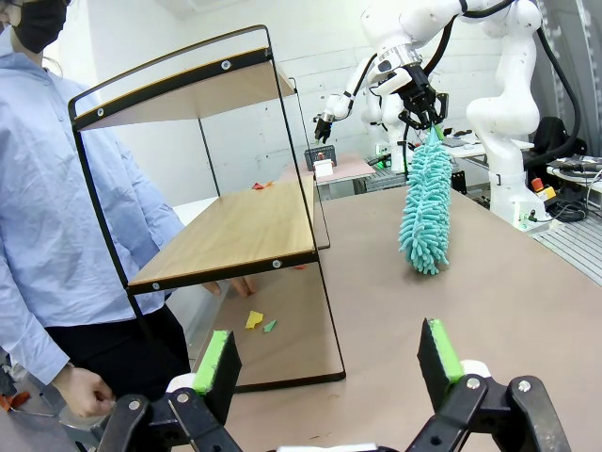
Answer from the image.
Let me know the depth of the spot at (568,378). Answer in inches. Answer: 9.8 inches
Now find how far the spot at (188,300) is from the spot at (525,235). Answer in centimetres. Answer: 206.5 centimetres
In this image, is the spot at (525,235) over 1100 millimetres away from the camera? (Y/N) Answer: N
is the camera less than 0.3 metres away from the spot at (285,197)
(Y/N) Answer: N
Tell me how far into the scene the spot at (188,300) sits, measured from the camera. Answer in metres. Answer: 2.183 metres
